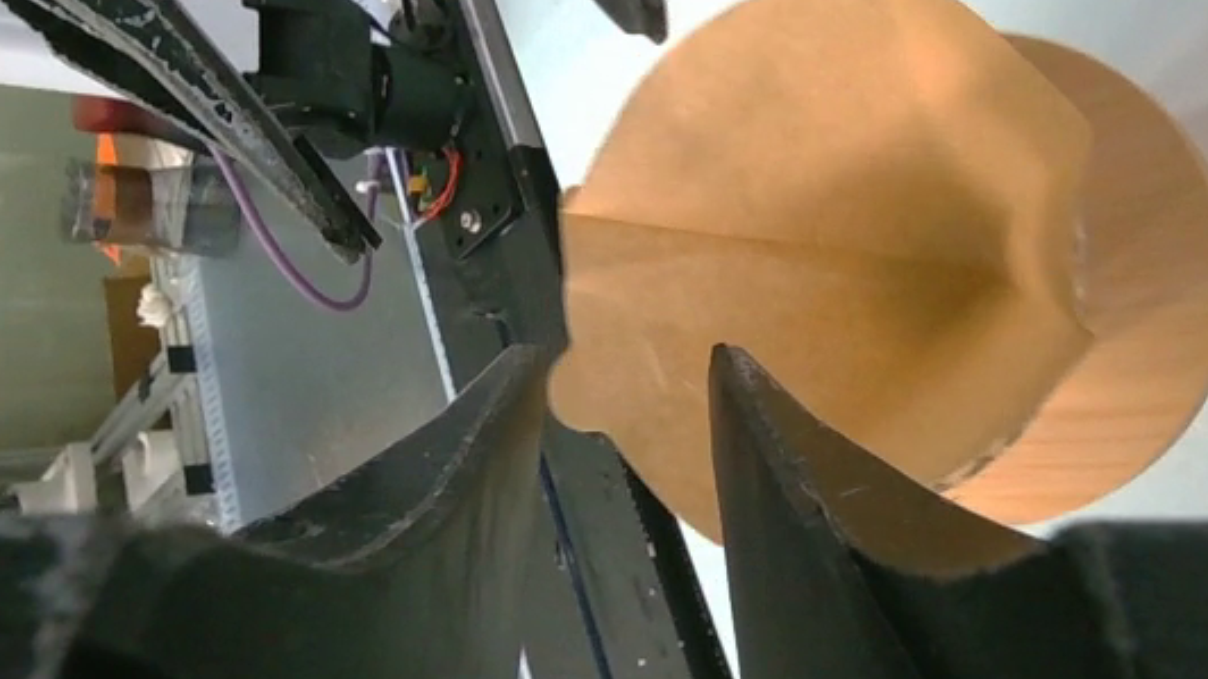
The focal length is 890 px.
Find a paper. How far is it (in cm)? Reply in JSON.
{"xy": [836, 187], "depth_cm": 20.3}
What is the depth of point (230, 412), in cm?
81.7
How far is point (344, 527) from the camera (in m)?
0.075
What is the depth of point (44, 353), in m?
1.774
